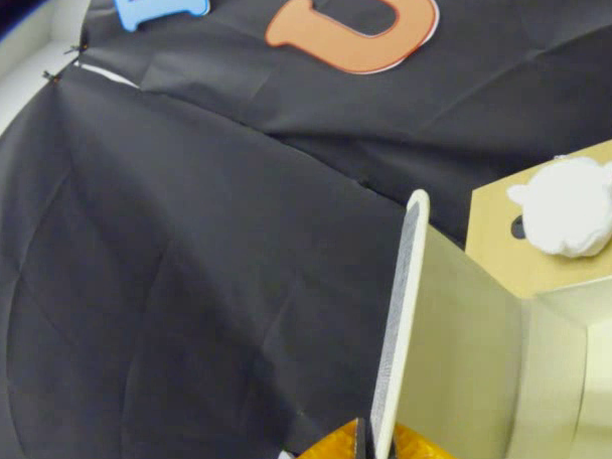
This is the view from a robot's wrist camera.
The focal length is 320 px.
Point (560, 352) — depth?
In this image, the depth of point (560, 352) is roughly 24.0 cm.
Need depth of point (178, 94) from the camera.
Along the camera's viewing axis, point (178, 94) is 82.8 cm out.
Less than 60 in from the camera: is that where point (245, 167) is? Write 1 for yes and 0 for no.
1
